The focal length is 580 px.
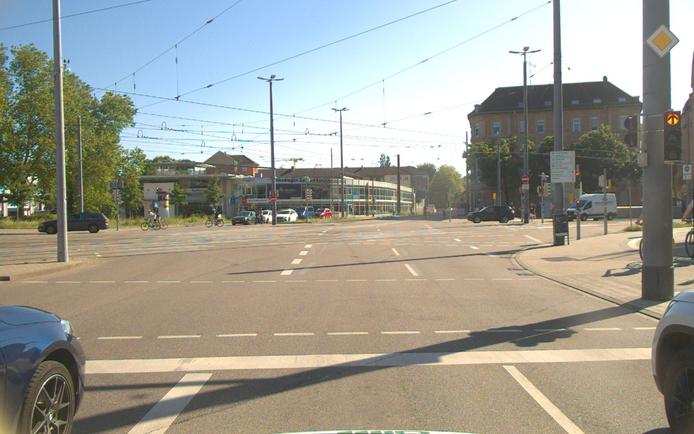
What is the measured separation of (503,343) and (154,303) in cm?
596

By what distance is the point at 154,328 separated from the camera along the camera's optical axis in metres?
7.67

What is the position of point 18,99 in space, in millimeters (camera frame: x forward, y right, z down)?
(62533, -35781, -11633)

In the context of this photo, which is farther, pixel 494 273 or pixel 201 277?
pixel 494 273

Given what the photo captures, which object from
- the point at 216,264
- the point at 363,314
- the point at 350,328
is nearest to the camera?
the point at 350,328

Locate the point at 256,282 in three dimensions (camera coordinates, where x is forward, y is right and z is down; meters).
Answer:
(12.86, -2.12, 1.45)

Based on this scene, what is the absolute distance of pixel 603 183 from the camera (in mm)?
32218

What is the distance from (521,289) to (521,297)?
114 centimetres

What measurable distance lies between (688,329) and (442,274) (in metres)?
10.9

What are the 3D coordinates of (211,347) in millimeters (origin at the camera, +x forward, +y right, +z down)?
(6767, -1633, 1477)

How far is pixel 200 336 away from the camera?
7253 millimetres

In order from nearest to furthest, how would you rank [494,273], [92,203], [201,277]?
[201,277] < [494,273] < [92,203]

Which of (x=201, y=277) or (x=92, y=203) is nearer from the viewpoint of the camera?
(x=201, y=277)

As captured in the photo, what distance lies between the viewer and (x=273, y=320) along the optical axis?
328 inches

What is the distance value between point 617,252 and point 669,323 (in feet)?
53.3

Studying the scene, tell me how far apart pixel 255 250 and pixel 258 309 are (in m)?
12.9

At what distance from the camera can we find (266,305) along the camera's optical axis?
9641 mm

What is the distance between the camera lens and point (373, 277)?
45.6 feet

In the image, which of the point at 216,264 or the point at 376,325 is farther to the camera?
the point at 216,264

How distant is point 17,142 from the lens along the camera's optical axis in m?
62.3

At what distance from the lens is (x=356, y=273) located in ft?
48.3

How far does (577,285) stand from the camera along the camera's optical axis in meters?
12.5

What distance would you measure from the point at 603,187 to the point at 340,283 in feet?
79.1
